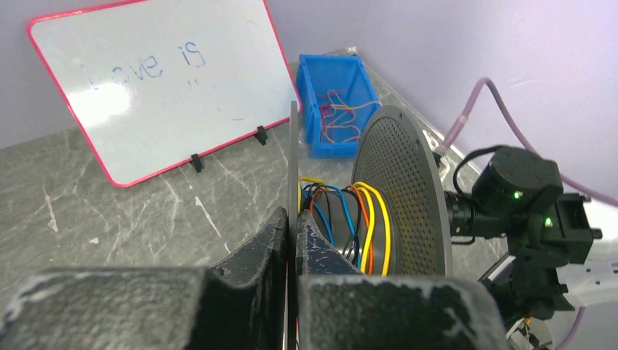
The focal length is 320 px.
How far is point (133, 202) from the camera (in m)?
0.578
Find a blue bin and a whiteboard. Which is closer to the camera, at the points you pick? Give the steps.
Blue bin: pixel (329, 73), depth ≈ 77.8 cm
Whiteboard: pixel (168, 71), depth ≈ 59.0 cm
Comparison: 59.0 < 77.8
Closer: whiteboard
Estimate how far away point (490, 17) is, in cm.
65.8
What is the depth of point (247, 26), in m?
0.651
